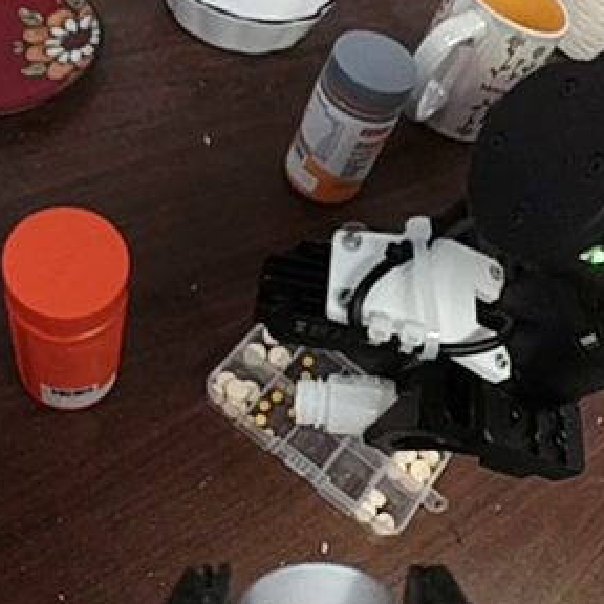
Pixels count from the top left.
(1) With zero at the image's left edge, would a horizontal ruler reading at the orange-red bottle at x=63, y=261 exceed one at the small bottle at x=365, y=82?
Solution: no
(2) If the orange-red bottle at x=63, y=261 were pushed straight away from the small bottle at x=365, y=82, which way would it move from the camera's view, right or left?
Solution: left
